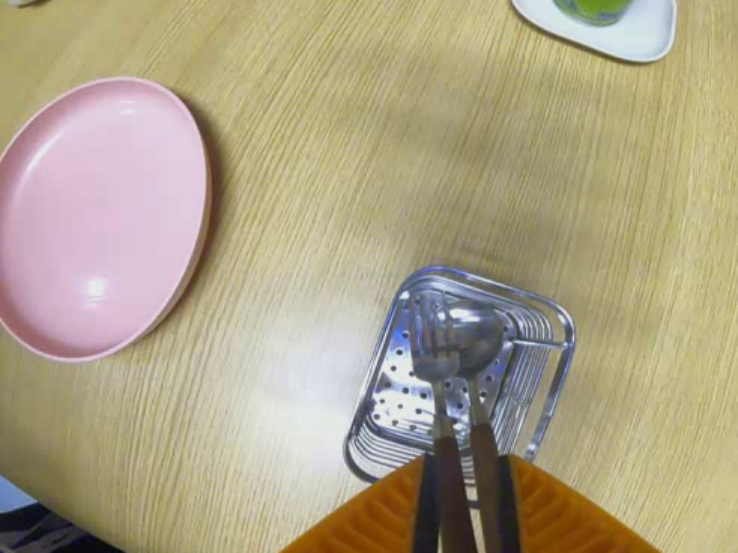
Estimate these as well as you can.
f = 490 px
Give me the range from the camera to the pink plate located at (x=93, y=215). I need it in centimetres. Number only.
30.6
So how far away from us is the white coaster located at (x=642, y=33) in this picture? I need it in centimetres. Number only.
29.4
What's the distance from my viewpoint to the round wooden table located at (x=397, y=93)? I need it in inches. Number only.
12.1
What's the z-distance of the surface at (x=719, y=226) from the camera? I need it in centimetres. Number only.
27.4
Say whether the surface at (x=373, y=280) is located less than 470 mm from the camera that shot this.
Yes.
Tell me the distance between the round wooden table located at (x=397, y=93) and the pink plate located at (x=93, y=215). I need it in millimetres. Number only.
231
